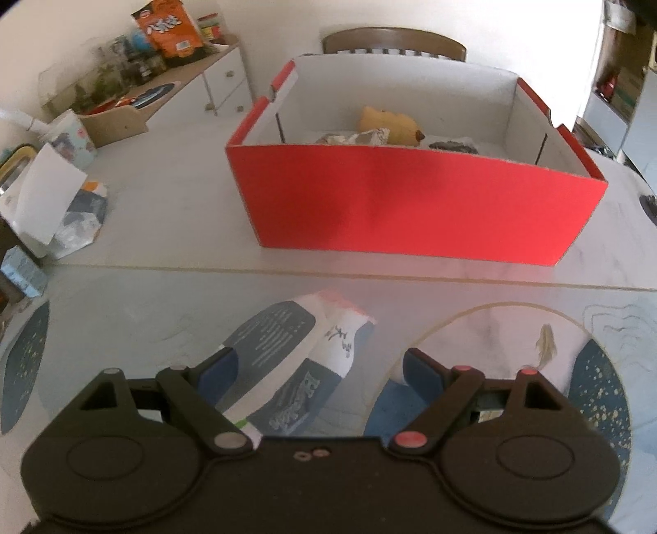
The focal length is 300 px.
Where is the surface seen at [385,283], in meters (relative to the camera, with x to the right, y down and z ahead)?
(0.047, 0.002, 0.224)

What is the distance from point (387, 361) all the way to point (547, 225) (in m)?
0.153

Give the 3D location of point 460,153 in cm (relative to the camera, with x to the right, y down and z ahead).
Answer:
(7.6, -6.9, 14.5)

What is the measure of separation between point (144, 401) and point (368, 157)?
0.156 m

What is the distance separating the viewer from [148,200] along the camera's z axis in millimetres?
317

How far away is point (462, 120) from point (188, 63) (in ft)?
2.513

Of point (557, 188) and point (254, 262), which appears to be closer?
point (557, 188)

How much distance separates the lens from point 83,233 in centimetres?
27.9

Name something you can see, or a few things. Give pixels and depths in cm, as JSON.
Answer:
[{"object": "table", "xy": [164, 205], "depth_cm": 30.7}, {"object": "white-and-blue packet", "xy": [300, 361], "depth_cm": 14.1}, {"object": "red box", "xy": [410, 205], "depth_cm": 18.7}, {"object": "wooden chair", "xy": [393, 39], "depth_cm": 67.4}]

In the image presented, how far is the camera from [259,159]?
17.1cm

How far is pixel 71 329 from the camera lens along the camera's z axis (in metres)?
0.228

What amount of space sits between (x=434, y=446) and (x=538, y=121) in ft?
1.006

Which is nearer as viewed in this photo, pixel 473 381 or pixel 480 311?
pixel 473 381

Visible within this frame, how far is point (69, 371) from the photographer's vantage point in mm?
203

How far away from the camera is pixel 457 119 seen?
0.299 m

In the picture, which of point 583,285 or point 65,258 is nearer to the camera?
point 583,285

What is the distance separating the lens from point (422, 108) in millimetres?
299

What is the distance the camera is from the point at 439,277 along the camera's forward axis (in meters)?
0.222
